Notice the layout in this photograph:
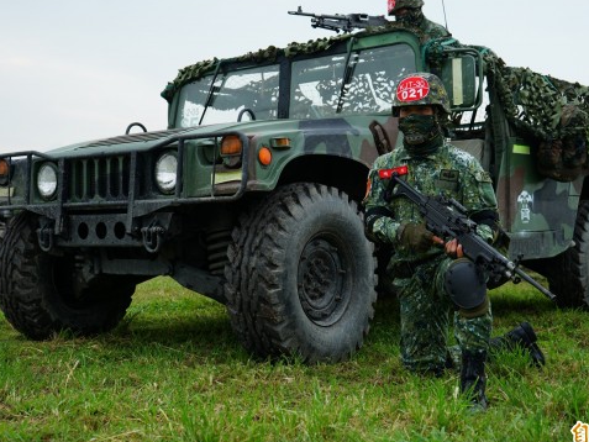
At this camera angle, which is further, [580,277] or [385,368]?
[580,277]

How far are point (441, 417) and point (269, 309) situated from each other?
1.34 meters

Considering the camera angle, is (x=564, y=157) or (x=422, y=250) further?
(x=564, y=157)

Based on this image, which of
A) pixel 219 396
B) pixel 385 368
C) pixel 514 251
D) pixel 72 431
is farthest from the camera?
pixel 514 251

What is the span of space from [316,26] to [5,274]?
396 centimetres

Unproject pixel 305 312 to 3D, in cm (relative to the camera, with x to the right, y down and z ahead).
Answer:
(6, 48, 428)

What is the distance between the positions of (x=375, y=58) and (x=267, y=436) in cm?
316

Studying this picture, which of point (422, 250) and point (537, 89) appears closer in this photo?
point (422, 250)

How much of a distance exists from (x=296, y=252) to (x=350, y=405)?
1.18 m

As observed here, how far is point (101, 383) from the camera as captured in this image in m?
3.78

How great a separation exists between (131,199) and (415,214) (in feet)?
4.87

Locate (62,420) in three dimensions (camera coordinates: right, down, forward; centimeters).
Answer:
(-86, 74, 308)

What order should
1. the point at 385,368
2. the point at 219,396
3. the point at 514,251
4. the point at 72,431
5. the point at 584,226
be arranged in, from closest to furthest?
the point at 72,431
the point at 219,396
the point at 385,368
the point at 514,251
the point at 584,226

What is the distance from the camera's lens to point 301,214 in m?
4.20

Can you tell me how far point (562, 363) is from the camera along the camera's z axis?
419 cm

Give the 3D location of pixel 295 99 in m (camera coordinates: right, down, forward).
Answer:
(0.01, -0.82, 5.50)

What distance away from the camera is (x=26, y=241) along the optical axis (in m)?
5.02

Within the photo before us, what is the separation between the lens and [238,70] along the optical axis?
588cm

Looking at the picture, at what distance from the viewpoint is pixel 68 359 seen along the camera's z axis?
4.45 metres

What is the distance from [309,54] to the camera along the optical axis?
556cm

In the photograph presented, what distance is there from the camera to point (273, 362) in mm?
4241

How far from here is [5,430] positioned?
9.63 ft

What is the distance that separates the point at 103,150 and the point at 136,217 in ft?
1.68
